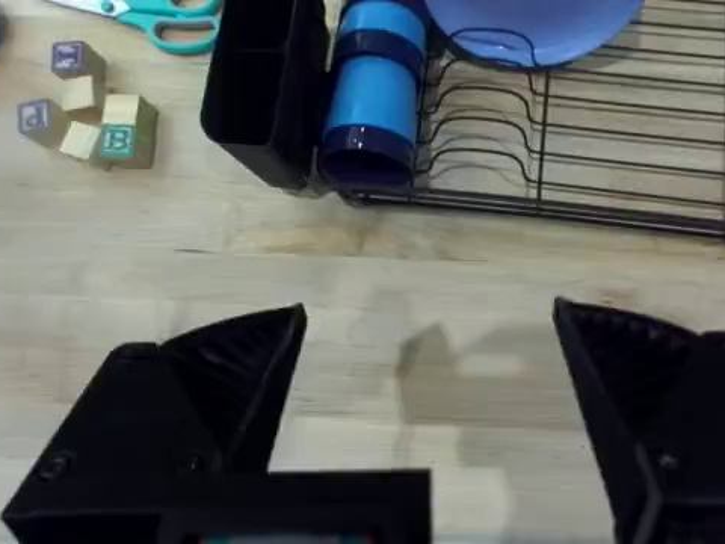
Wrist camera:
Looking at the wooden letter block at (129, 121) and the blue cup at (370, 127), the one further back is the wooden letter block.
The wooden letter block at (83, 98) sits 49cm from the camera.
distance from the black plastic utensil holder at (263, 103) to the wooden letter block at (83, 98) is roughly 18cm
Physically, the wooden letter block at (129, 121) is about 6cm in length.
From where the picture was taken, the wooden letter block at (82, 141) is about 48cm away.
